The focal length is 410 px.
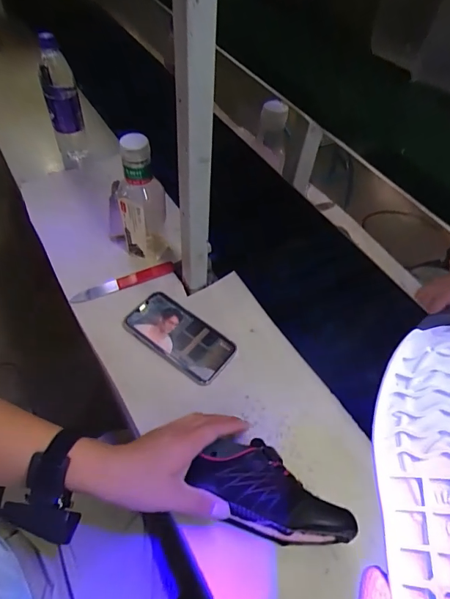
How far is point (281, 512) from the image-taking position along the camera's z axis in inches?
16.25

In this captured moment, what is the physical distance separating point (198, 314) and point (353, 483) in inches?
12.22

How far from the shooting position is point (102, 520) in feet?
1.871

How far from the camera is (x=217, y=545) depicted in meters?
0.455

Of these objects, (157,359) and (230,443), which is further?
(157,359)

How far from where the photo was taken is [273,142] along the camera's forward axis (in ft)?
2.244

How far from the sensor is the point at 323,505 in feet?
1.396

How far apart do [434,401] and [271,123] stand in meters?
0.540

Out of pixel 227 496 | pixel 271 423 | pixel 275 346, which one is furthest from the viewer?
pixel 275 346

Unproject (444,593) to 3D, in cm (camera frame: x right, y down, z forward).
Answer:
(11.2, 15.0, 20.9)

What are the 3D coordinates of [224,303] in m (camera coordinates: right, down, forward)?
(-0.001, 0.006, 0.651)

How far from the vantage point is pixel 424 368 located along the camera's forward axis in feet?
0.836

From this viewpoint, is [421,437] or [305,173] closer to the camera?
[421,437]

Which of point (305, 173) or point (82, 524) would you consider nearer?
point (82, 524)

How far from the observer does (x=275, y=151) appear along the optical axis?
694mm

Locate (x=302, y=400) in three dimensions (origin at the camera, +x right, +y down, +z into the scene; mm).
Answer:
(106, 139, 563)

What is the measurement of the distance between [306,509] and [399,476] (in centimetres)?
20.7

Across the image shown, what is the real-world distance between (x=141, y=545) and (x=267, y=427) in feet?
0.809

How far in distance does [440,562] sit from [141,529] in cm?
47.1

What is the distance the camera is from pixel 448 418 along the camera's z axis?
240mm

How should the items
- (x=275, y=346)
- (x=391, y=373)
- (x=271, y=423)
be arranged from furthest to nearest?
(x=275, y=346), (x=271, y=423), (x=391, y=373)

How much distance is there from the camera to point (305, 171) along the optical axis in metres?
0.625

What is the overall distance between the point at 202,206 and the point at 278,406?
28.8 centimetres
